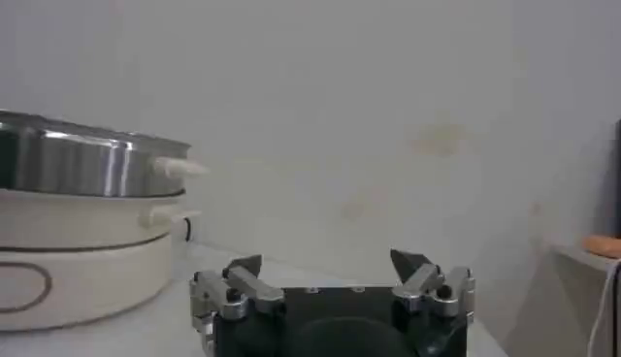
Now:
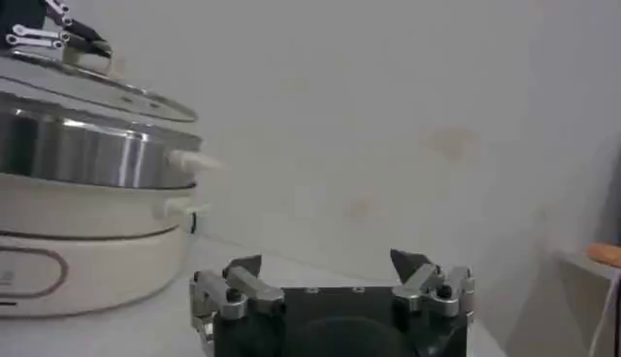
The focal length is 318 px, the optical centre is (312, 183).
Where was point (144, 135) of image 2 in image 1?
[129, 144]
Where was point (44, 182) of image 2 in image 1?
[26, 195]
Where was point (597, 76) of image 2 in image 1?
[584, 67]
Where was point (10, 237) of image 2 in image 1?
out of view
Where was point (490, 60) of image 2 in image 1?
[477, 56]
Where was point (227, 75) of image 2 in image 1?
[216, 81]
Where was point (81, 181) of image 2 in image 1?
[64, 192]
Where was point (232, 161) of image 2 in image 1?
[224, 167]
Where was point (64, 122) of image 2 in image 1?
[46, 134]
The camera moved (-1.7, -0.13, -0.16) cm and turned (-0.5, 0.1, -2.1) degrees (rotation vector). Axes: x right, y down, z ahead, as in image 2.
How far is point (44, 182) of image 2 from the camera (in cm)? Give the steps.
In image 1: (26, 195)
Lens distortion: small
Corrected for the turn = (26, 195) rotated by (0.5, -0.1, 2.1) degrees = (25, 182)
Parallax in x = 25 - 44 = -19 px
Pixels from centre = 25 - 312 = -287 px
Depth = (focal length * move right - pixels from centre * move ahead) / parallax = (318 * (-1.7) - (-287) * (-0.16)) / (-19) = (-540.6 - 45.92) / (-19) = -586.52 / (-19) = 30.9 cm
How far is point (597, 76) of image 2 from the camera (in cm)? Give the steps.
In image 1: (584, 67)
Lens distortion: small
Corrected for the turn = (584, 67) rotated by (0.5, -0.1, 2.1) degrees = (588, 74)
Parallax in x = 588 - 597 = -9 px, too small to triangulate
Depth by eye ~ 59.5 cm
